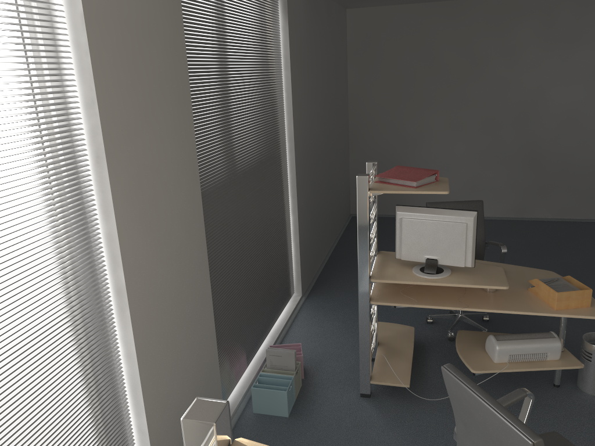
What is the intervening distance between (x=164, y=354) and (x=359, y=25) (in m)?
5.98

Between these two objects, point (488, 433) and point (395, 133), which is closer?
point (488, 433)

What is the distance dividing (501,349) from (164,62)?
267cm

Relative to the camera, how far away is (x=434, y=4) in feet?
22.6

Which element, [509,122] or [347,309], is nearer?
[347,309]

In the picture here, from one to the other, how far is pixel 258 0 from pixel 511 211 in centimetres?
509

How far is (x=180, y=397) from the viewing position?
2.68 metres

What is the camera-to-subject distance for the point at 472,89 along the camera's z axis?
278 inches

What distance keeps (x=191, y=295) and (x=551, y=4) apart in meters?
6.21

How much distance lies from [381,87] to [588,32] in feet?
8.75

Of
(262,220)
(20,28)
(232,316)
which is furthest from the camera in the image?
(262,220)

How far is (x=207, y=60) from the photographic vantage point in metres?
3.04

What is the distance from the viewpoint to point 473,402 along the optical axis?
189 centimetres

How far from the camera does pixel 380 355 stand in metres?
3.84

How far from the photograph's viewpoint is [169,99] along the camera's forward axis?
2.48m

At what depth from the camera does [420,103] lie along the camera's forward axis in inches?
287

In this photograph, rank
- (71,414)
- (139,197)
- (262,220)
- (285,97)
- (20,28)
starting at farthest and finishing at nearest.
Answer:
(285,97), (262,220), (139,197), (71,414), (20,28)

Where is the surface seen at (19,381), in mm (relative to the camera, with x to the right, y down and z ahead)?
(-927, 528, 1719)

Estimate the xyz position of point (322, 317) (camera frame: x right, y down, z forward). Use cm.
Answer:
(23, 88, 475)

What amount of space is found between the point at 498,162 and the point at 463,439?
5.81 m

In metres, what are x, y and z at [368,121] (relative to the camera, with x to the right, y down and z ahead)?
(1.04, -1.48, 7.53)

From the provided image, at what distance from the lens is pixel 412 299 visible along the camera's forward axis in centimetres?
336

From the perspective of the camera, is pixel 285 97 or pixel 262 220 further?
pixel 285 97
